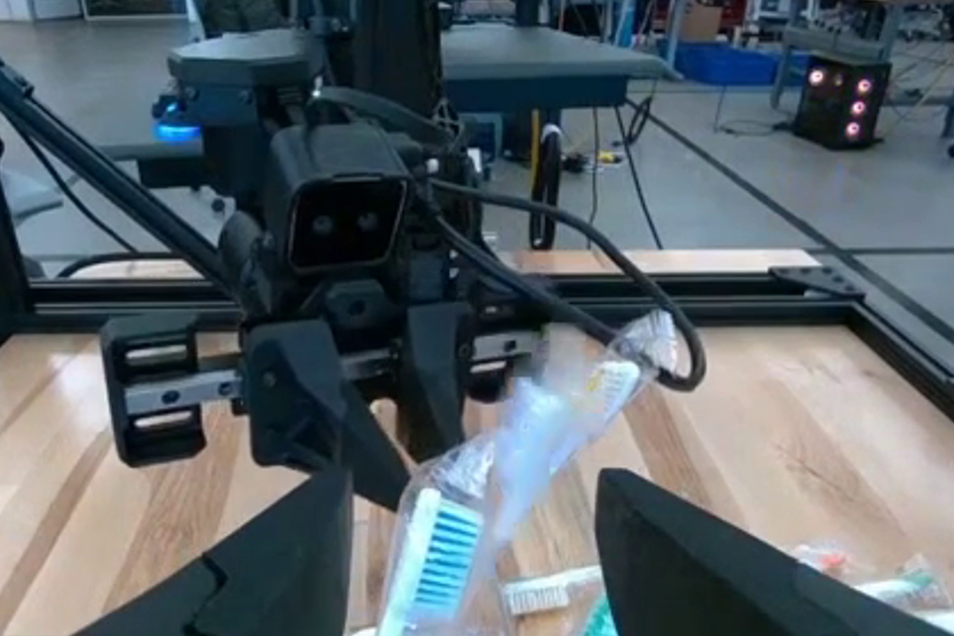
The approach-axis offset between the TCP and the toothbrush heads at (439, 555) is 0.05 metres.
